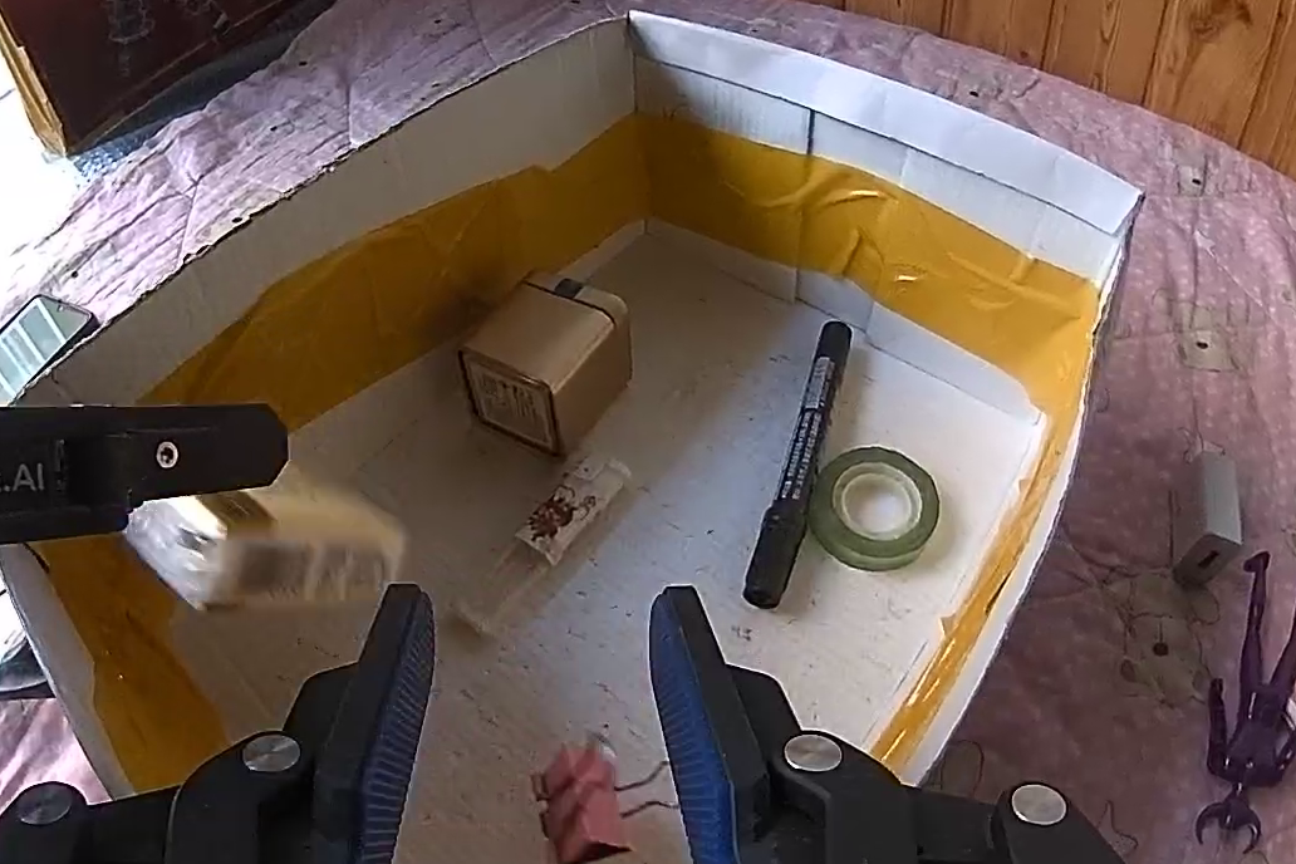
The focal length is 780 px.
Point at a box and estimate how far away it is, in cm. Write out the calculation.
Location: (549, 363)
Opposite edges: (494, 427), (604, 293)
Apparent span = √((604 − 494)² + (427 − 293)²) = 173 px
Physical span ≈ 6.6 cm
Depth = focal length × physical span ÷ apparent span = 780 × 6.6 ÷ 173 = 29.8 cm
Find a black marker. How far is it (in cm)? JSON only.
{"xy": [786, 516], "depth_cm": 25.4}
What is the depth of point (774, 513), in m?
0.256
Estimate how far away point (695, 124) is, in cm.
31.4
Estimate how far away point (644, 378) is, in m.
0.320
